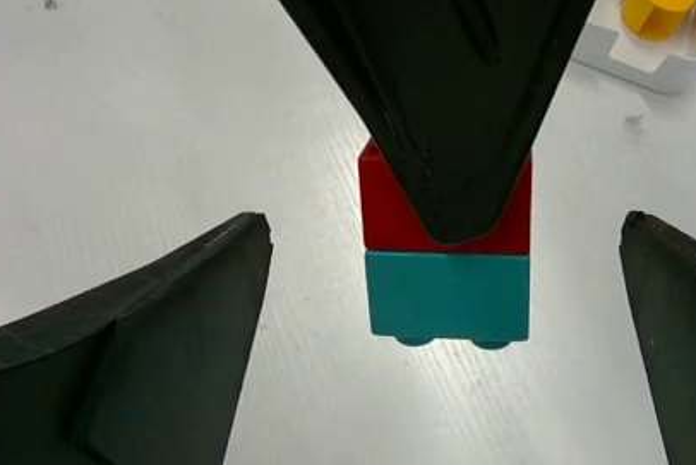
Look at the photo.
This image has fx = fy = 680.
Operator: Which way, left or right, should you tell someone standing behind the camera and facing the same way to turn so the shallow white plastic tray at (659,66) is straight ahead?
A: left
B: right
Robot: B
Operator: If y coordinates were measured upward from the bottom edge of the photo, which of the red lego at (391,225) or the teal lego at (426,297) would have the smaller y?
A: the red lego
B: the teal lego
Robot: B
